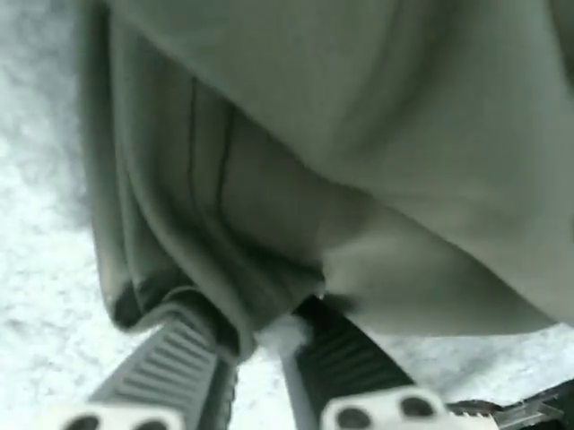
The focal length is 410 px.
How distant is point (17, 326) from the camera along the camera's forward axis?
133 millimetres

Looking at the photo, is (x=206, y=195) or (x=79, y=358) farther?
(x=79, y=358)

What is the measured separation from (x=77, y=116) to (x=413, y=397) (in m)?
0.089

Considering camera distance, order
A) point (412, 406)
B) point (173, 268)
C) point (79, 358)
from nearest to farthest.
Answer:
point (412, 406) < point (173, 268) < point (79, 358)

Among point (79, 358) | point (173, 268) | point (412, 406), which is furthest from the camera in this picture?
point (79, 358)

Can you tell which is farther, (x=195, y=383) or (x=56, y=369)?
(x=56, y=369)

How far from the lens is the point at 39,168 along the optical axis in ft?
0.318

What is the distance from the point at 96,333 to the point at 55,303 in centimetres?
2.2

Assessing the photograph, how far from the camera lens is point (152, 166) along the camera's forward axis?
89 millimetres

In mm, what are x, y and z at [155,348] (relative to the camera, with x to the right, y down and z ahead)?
(-27, 30, 91)

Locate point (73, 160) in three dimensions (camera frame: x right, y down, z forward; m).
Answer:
(-0.049, -0.012, 0.098)

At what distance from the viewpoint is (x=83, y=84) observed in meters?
0.079

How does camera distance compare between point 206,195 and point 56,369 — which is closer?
point 206,195

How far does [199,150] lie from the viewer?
3.60 inches

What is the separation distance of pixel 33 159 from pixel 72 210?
1.7cm

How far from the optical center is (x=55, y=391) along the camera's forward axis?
0.165 m

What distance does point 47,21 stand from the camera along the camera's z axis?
77mm

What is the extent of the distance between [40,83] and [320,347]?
8.4cm

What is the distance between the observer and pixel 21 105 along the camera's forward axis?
0.283ft

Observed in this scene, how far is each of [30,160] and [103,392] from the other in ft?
0.181

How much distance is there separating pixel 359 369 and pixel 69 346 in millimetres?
111

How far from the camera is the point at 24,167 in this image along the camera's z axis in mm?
96

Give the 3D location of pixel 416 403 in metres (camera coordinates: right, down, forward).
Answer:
(0.026, 0.035, 0.075)
